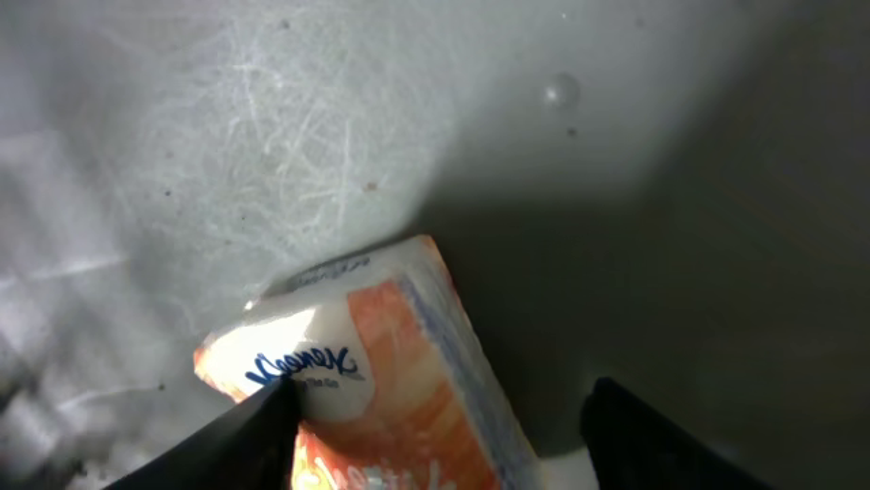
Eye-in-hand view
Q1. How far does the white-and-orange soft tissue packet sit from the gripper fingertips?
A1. 1.4 cm

